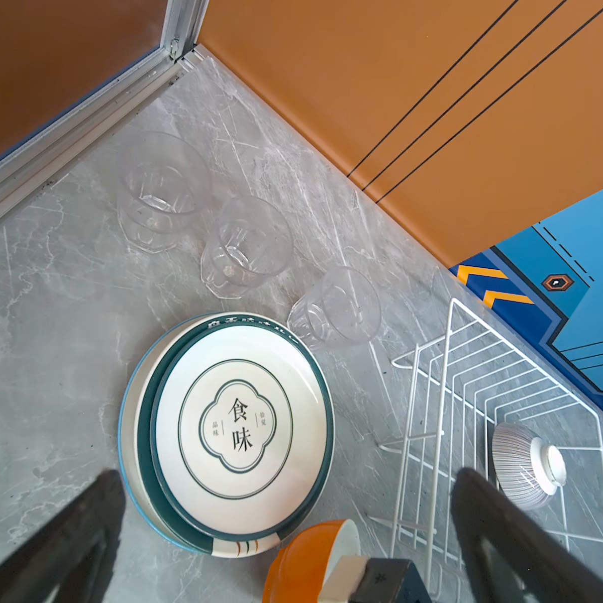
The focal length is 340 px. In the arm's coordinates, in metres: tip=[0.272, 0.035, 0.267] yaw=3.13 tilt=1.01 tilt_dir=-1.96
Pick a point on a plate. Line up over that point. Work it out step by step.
Plate: at (240, 438)
Spot straight below the gripper: (148, 476)
Error right in the picture ≈ 0.081 m
Error up in the picture ≈ 0.029 m
Picture right, in the arm's axes = (cos(yaw), sin(yaw)) = (cos(3.13), sin(3.13)) = (-1.000, 0.012)
Picture up, in the arm's axes = (-sin(yaw), cos(yaw)) = (-0.012, -1.000)
Move = error right * picture right + error up * picture up = 0.081 * (-1.000, 0.012) + 0.029 * (-0.012, -1.000) = (-0.081, -0.028) m
Goal = tip + move = (0.272, 0.035) + (-0.081, -0.028) = (0.191, 0.007) m
Length of the move = sqrt((-0.081)^2 + (-0.028)^2) = 0.086 m
Lined up to begin with (within 0.02 m)? 0.086 >= 0.02, so no
